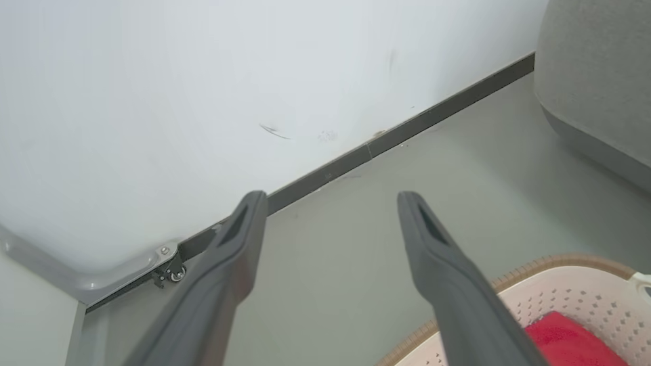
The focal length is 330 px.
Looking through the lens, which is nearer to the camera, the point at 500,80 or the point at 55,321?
the point at 55,321

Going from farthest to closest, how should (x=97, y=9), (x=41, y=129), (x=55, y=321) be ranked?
(x=55, y=321) > (x=41, y=129) > (x=97, y=9)

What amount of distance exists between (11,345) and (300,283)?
44.4cm

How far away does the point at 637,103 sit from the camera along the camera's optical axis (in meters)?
0.346

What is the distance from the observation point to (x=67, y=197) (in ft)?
1.944

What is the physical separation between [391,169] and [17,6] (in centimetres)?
65.0

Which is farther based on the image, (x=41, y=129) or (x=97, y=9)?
(x=41, y=129)

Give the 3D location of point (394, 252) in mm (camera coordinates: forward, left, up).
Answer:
(568, -118, -118)

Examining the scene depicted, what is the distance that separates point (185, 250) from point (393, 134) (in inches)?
20.33

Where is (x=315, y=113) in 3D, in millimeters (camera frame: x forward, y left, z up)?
(644, 19, 135)

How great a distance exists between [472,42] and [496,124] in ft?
0.579

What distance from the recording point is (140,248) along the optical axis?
70.3 cm

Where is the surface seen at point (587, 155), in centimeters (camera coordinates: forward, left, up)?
(49.8, -41.5, 4.3)

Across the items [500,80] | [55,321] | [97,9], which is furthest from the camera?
[500,80]

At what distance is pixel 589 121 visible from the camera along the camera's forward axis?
1.403 ft

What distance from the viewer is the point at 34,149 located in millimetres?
528

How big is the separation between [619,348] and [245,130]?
0.596 meters

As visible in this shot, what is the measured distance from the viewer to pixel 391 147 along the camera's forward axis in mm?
737

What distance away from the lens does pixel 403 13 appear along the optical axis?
571 mm

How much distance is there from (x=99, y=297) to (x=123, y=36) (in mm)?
497

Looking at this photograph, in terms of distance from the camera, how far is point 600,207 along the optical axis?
18.88 inches

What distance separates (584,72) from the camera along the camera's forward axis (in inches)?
15.50
